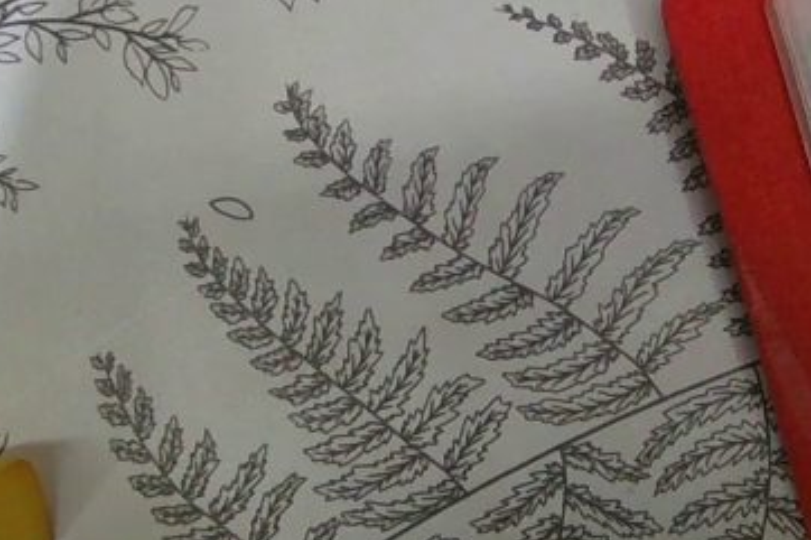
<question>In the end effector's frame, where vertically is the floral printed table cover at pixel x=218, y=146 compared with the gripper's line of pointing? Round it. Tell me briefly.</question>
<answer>Should be 1 in up.</answer>
